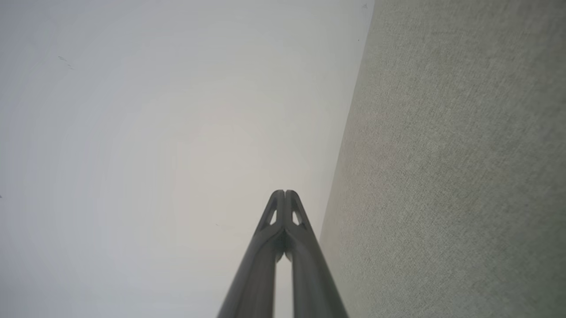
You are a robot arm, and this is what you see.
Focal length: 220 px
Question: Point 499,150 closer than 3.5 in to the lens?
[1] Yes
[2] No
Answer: [2]

